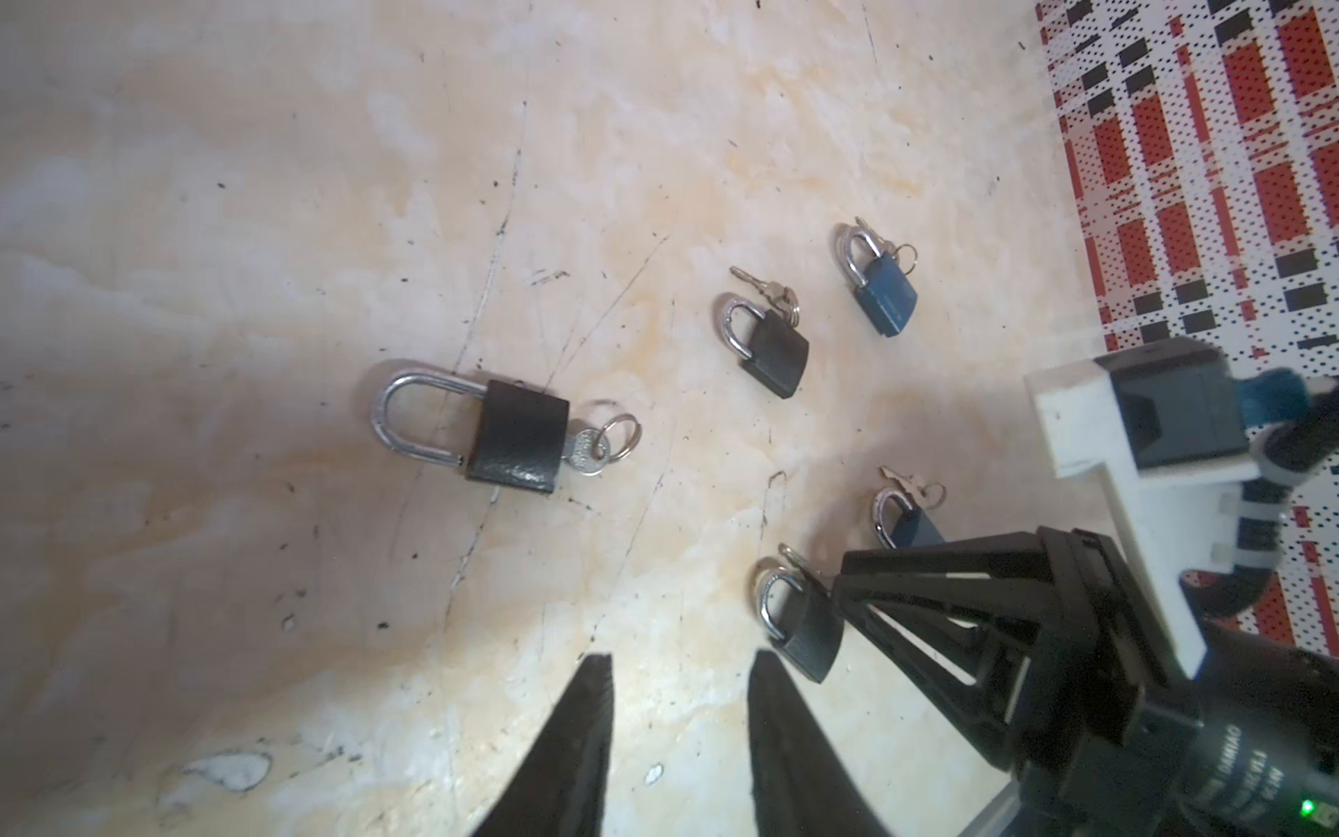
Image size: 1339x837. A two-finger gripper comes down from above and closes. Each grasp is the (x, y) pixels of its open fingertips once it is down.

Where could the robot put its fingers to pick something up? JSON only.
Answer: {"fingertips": [[741, 283], [784, 412]]}

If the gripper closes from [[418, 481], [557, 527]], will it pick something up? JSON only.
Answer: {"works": false, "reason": "slips"}

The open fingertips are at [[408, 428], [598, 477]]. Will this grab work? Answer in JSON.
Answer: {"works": true}

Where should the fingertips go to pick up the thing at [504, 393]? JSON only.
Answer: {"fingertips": [[437, 421], [584, 456]]}

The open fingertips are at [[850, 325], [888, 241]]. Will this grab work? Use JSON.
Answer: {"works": true}

